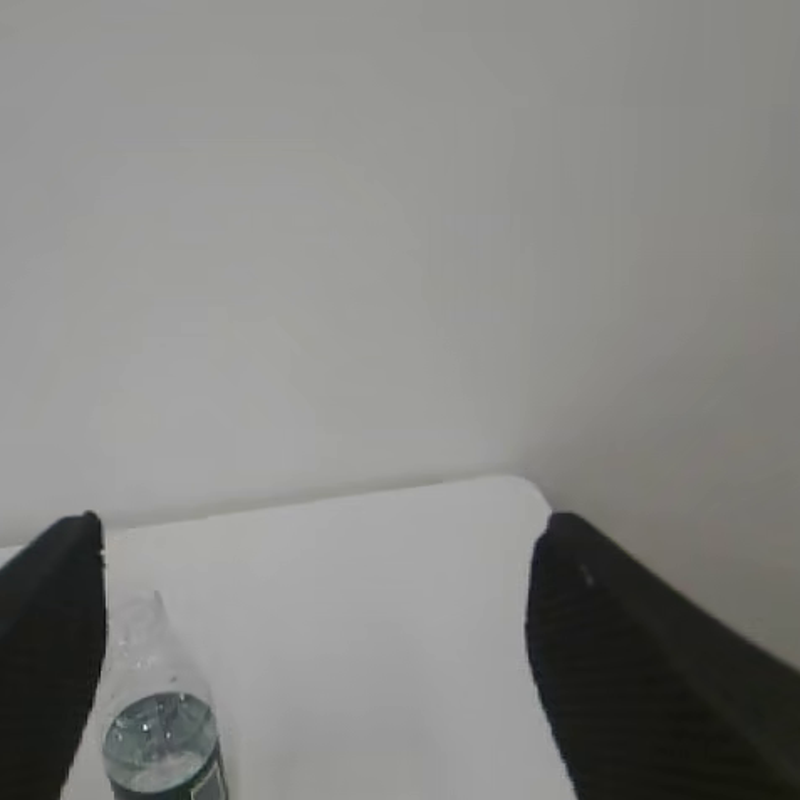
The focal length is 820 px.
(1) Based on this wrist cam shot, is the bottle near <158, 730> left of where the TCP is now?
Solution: Yes
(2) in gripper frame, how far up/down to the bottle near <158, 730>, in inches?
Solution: It's 9.5 inches down in the gripper's frame.
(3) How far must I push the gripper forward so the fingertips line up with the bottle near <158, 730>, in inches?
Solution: Still 7.4 inches.
